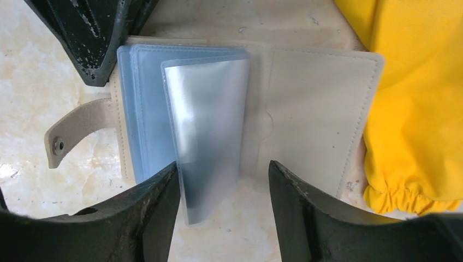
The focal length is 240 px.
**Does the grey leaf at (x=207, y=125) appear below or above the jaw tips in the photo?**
above

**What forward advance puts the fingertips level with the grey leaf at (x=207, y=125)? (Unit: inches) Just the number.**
0.2

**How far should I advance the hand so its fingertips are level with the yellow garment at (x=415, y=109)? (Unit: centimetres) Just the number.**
4.1

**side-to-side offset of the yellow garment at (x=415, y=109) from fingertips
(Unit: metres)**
0.137 to the right

